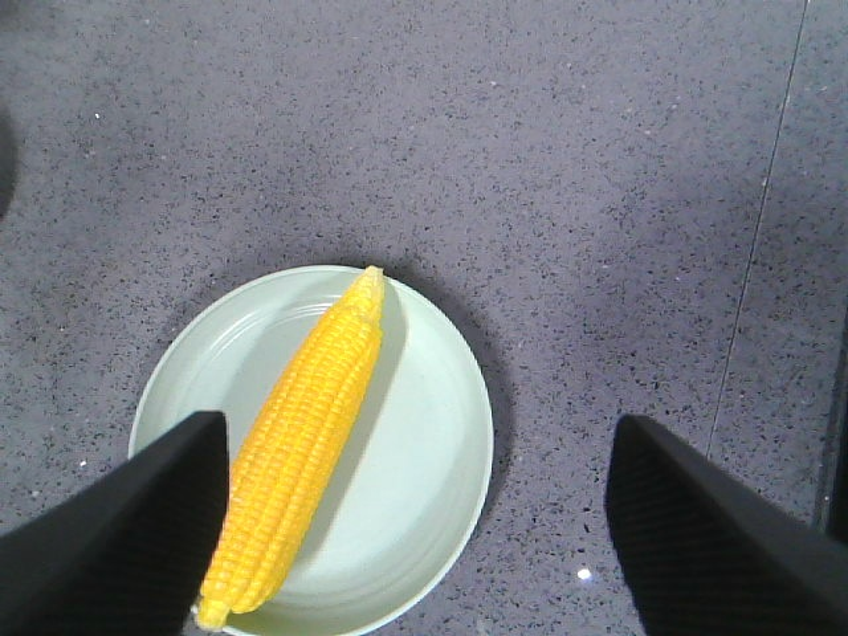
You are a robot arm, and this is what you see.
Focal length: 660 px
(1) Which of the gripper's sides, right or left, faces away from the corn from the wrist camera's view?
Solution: right
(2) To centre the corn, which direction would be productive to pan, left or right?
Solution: left
